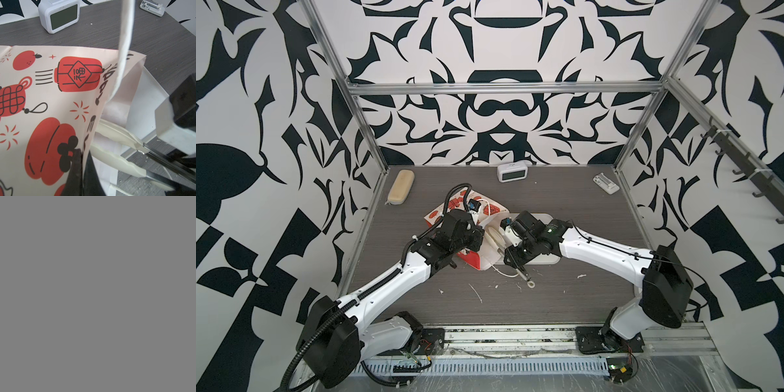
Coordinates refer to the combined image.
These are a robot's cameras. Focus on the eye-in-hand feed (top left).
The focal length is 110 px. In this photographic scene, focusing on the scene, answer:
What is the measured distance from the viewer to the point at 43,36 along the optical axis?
33.8 centimetres

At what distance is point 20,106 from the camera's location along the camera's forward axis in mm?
139

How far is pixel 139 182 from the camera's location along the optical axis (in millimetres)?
252

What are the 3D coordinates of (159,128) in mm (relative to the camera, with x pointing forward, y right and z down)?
(94, 46, 22)

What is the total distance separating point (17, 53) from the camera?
184 millimetres

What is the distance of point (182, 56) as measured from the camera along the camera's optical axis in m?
0.45

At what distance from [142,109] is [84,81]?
0.733 ft

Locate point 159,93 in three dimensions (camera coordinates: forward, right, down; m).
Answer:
(0.354, 0.178, -0.014)

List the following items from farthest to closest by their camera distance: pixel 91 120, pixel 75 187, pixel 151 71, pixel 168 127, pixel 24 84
1. pixel 151 71
2. pixel 24 84
3. pixel 91 120
4. pixel 168 127
5. pixel 75 187

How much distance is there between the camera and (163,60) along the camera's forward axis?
0.42 metres

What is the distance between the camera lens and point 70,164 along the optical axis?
0.390ft

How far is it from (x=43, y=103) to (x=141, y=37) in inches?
17.59

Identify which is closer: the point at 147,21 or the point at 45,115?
the point at 45,115

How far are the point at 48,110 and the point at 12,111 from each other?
0.179ft

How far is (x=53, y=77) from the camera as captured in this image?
156 mm

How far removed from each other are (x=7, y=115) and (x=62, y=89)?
85mm

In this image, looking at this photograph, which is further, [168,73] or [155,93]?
[168,73]
